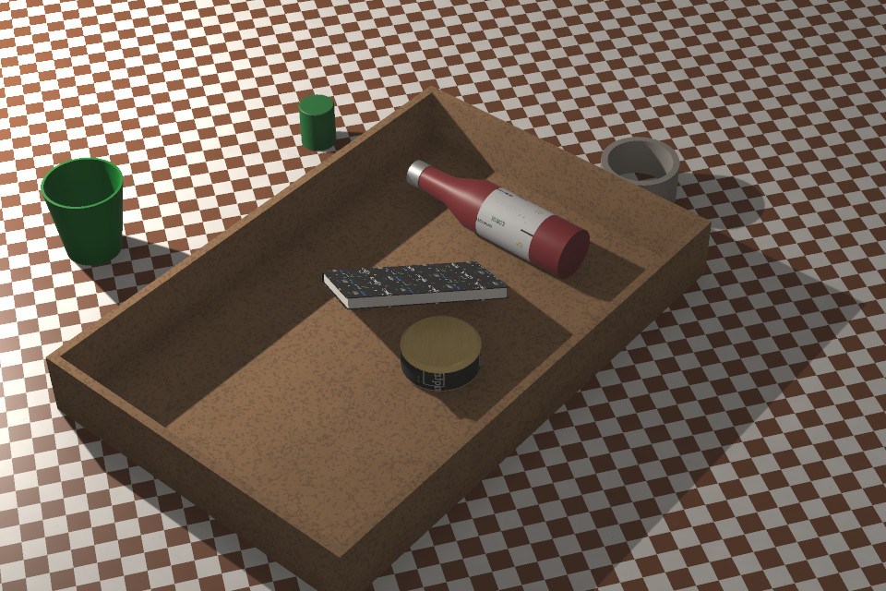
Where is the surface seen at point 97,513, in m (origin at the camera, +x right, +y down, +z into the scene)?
(-0.336, 0.212, 1.658)

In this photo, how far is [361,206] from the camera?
1995 millimetres

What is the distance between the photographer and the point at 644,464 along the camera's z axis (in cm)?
170.0

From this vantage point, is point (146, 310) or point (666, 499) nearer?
point (666, 499)

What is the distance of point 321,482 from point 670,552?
34.7 centimetres

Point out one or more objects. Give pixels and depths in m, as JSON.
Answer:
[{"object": "book", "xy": [413, 285], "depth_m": 1.796}, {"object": "can", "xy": [440, 353], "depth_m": 1.764}]

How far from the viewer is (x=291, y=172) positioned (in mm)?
2048

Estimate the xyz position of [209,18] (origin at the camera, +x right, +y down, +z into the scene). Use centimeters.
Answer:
(-31.4, -37.3, 229.4)

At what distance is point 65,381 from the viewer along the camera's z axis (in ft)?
5.62

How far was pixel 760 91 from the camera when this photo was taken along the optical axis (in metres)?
2.16

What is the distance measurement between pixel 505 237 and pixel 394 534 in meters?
0.44

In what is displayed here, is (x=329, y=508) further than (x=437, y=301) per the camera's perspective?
No

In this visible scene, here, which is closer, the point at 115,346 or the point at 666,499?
the point at 666,499

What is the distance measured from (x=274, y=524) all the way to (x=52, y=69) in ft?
2.90

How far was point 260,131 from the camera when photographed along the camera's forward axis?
2.11 meters

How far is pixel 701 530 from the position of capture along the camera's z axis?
1637 millimetres

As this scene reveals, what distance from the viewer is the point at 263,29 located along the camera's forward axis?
2.27 m

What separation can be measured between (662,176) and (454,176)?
24.7 centimetres
